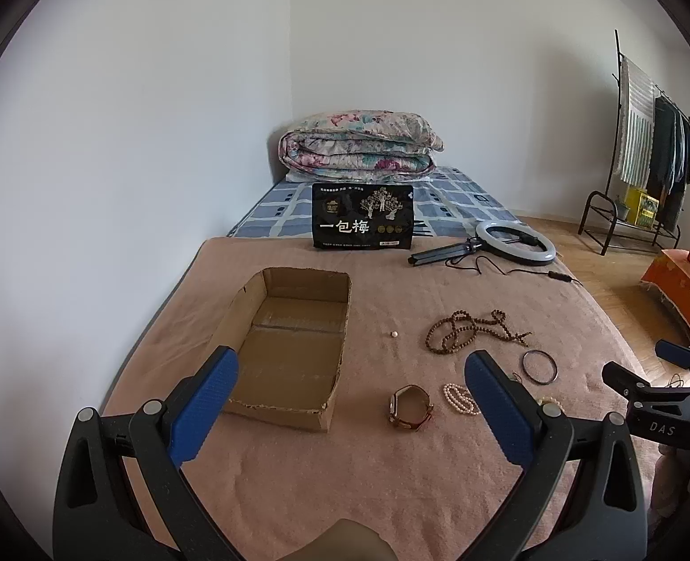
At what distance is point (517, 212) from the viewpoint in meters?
1.707

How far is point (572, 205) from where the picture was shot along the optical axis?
1595mm

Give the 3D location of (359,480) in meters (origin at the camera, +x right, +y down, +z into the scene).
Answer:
(0.015, 0.218, 0.242)

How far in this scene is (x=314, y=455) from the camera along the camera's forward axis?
26.8 centimetres

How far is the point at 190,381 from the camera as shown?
0.081 meters

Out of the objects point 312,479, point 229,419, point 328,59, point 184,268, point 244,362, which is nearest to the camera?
point 312,479

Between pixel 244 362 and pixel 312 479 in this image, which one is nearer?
pixel 312 479

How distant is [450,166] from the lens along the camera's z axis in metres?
1.566

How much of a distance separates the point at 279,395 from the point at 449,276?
408 mm

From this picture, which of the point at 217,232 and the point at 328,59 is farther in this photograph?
the point at 328,59

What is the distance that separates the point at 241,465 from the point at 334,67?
175.8 centimetres

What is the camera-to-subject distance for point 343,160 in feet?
3.723

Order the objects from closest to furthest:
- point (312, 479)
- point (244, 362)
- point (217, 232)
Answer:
point (312, 479) < point (244, 362) < point (217, 232)

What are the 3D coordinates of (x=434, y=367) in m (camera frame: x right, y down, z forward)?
(0.127, 0.126, 0.365)

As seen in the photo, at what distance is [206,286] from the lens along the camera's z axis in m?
0.527

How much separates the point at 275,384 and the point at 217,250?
0.424 metres

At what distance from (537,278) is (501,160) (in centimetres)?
139.4

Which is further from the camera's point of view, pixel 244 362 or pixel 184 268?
pixel 184 268

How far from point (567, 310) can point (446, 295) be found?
284 millimetres

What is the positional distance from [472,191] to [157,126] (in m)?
1.233

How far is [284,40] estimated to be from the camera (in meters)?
1.052

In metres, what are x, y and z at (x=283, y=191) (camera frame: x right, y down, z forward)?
(-0.262, -0.379, 1.110)

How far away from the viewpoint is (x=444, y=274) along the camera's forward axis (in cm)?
55.8
